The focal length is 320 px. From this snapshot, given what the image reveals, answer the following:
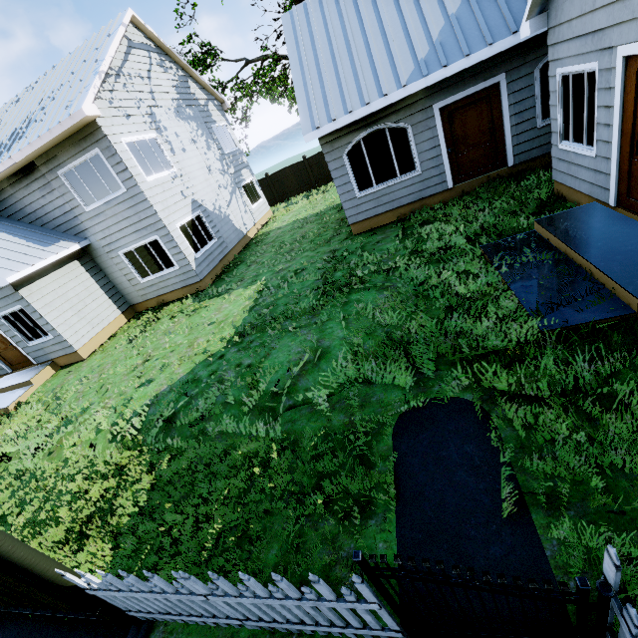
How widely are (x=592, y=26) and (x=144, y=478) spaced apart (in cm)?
989

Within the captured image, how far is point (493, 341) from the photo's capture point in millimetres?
4375

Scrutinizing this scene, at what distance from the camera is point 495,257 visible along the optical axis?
6.01 m

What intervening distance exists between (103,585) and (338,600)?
2.29 metres

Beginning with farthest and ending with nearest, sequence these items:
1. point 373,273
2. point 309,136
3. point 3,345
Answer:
point 3,345 > point 309,136 > point 373,273

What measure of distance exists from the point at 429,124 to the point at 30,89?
52.9ft

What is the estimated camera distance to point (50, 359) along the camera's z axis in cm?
1162

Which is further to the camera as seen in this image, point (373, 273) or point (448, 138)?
point (448, 138)

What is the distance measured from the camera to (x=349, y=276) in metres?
8.31

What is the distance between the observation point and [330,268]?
898cm

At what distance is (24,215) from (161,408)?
1076 centimetres

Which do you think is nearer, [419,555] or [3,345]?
[419,555]

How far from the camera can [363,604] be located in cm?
216

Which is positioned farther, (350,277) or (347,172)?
(347,172)

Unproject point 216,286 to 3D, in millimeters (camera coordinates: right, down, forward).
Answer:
(-3976, -1261, 12414)

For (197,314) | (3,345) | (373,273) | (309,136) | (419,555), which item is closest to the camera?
(419,555)

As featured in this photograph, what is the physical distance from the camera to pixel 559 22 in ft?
17.9

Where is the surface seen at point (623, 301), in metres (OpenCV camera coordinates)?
(3.85, -0.22, 4.04)

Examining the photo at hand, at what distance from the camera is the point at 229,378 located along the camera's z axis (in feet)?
21.7

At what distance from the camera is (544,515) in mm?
2867

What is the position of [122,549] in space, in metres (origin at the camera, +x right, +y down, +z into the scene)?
(-2.72, 3.18, 4.40)

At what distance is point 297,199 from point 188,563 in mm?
20845

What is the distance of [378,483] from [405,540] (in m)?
0.67
